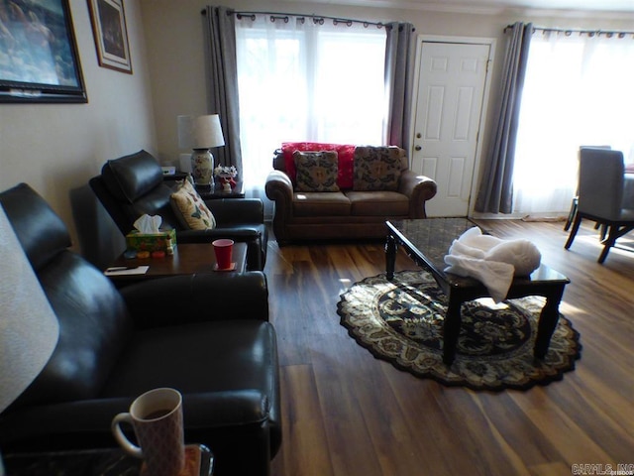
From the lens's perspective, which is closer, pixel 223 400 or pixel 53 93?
pixel 223 400

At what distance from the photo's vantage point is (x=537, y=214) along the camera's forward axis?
15.8 ft

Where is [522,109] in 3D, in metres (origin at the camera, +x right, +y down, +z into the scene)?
(2.43, -1.52, 4.38)

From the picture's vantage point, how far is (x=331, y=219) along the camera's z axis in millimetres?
3604

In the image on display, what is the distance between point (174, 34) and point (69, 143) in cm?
232

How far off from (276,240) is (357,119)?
1.75 m

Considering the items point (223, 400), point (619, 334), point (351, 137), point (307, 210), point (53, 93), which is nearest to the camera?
point (223, 400)

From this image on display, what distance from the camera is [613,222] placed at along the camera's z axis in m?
3.14

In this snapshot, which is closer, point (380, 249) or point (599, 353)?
point (599, 353)

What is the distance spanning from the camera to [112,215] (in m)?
2.02

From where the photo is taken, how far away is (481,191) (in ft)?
15.3

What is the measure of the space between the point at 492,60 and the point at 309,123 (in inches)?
88.5

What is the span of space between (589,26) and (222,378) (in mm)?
5456

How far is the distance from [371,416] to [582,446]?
2.76ft

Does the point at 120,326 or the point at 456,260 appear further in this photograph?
the point at 456,260

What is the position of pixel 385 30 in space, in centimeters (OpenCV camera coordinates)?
(74, -223, 398)

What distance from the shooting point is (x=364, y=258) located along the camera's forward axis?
11.1 ft

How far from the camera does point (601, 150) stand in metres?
3.13

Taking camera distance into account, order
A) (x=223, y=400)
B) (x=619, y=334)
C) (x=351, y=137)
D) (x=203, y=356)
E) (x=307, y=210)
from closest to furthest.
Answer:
(x=223, y=400), (x=203, y=356), (x=619, y=334), (x=307, y=210), (x=351, y=137)

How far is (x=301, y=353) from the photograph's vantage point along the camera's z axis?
2.05m

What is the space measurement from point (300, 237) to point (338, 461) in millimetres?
2364

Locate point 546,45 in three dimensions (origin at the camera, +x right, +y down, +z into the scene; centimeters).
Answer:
(261, -220, 421)

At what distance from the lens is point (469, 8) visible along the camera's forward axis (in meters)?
4.02
